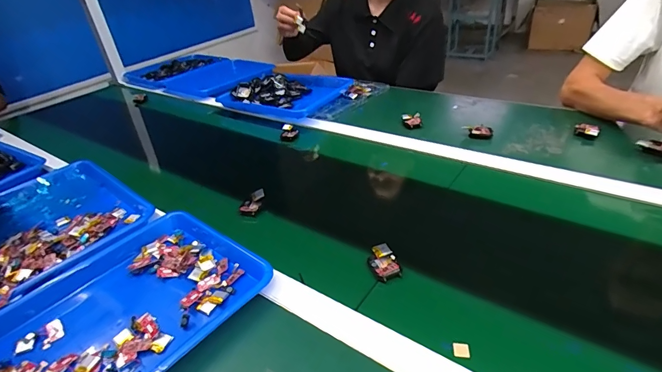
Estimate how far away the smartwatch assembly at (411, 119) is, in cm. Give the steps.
Edges: (402, 122), (421, 119)
Physical size ~ 4.5 cm
Size in the image = sqrt((421 - 402)**2 + (122 - 119)**2) = 19 px
Focal length ~ 380 px
Distance = focal length * physical size / size in the image = 380 * 4.5 / 19 = 90.0 cm
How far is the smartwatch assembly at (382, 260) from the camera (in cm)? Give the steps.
Edges: (374, 245), (390, 278)
Physical size ~ 4.9 cm
Size in the image = sqrt((390 - 374)**2 + (278 - 245)**2) = 37 px
Distance = focal length * physical size / size in the image = 380 * 4.9 / 37 = 50.3 cm
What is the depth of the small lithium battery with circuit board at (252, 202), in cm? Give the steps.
Edges: (264, 190), (241, 214)
Physical size ~ 5.8 cm
Size in the image = sqrt((264 - 241)**2 + (214 - 190)**2) = 33 px
Distance = focal length * physical size / size in the image = 380 * 5.8 / 33 = 66.8 cm
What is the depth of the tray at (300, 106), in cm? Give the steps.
Edges: (217, 97), (339, 96)
Physical size ~ 34.9 cm
Size in the image = sqrt((339 - 217)**2 + (97 - 96)**2) = 122 px
Distance = focal length * physical size / size in the image = 380 * 34.9 / 122 = 108.7 cm
